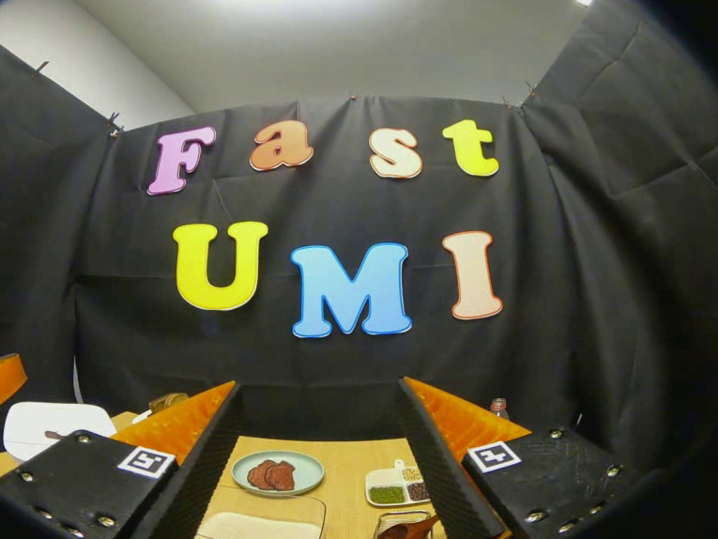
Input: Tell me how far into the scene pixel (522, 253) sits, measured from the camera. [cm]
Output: 92.7 centimeters
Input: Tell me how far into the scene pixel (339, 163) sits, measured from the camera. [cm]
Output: 99.1 centimeters
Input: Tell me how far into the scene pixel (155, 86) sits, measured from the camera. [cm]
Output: 173.5 centimeters
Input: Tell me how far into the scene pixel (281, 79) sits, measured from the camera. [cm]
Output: 203.2 centimeters
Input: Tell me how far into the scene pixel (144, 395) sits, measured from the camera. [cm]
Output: 77.9 centimeters
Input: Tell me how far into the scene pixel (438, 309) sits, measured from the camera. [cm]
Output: 88.8 centimeters
